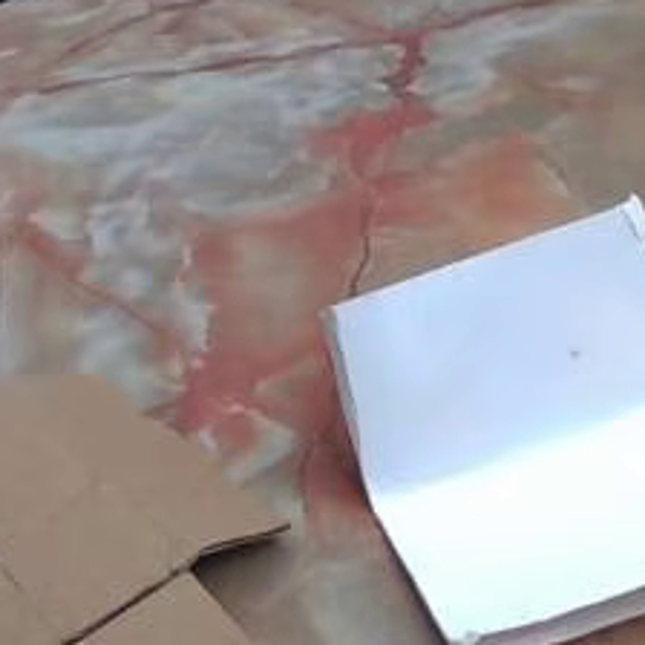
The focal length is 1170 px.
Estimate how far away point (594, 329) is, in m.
0.280
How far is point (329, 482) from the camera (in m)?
0.290
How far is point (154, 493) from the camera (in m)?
0.294
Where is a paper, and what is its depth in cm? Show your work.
Pixel: (574, 470)
Endpoints: (508, 244), (640, 613)
Span in the image = sqrt((640 - 508)^2 + (613 - 244)^2) = 392 px
Actual span ≈ 9.2 cm
Depth = focal length * actual span / span in the image = 1170 * 9.2 / 392 = 27.5 cm
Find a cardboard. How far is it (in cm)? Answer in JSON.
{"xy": [76, 640], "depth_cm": 25.4}
